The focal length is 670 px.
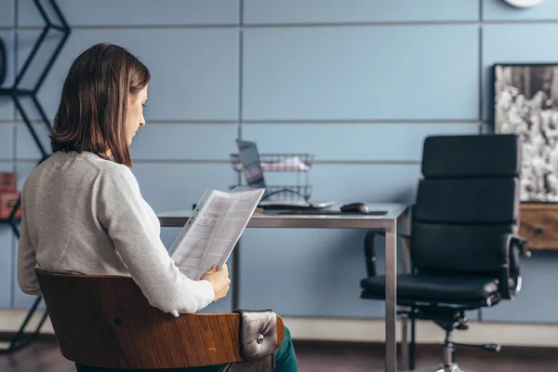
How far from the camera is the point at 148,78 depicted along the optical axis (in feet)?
4.98

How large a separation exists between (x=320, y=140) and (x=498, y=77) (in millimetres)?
1024

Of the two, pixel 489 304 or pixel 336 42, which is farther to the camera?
pixel 336 42

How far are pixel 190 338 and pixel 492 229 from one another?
82.5 inches

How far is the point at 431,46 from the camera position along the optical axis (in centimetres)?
375

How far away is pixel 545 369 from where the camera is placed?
10.8 feet

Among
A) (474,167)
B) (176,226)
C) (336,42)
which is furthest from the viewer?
(336,42)

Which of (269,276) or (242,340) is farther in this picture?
(269,276)

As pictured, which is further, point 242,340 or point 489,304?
point 489,304

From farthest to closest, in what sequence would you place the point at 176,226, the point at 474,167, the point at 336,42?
the point at 336,42
the point at 474,167
the point at 176,226

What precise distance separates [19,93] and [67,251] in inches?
110

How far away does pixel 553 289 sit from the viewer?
364 cm

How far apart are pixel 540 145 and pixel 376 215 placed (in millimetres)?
1598

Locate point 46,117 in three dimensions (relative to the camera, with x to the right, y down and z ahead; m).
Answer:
(-1.38, -0.41, 3.98)

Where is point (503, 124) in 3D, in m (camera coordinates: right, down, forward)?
(1.22, -0.33, 3.63)

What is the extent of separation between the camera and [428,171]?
129 inches

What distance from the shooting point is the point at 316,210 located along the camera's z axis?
265cm

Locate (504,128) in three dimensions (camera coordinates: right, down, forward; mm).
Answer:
(1221, -310, 3635)

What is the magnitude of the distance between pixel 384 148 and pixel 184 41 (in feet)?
4.31

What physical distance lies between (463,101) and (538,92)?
0.39 m

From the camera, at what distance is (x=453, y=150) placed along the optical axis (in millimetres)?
3232

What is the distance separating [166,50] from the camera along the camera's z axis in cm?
393

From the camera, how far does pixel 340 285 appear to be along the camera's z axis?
150 inches
